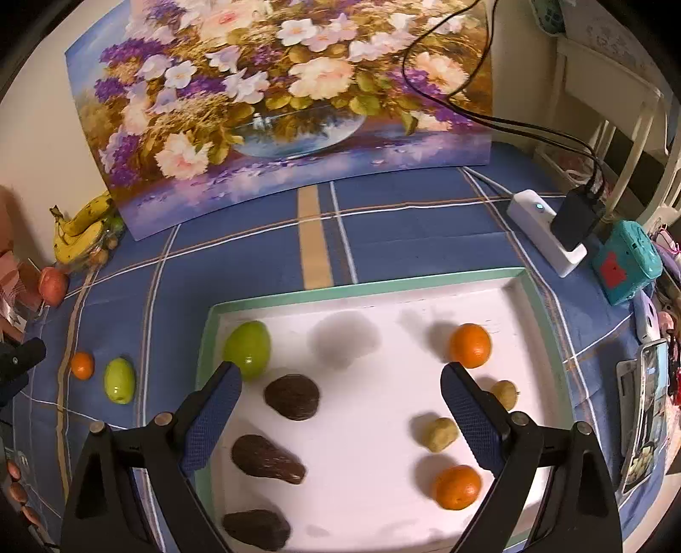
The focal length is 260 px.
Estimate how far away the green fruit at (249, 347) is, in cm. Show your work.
Real size ~ 3.7 cm
Edges: (232, 331), (267, 364)
Apparent size = sqrt((267 - 232)**2 + (364 - 331)**2) = 48 px
Depth = focal length * real size / apparent size = 260 * 3.7 / 48 = 20.0 cm
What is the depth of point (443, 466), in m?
0.152
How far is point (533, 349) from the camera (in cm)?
18.4
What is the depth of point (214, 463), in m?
0.160
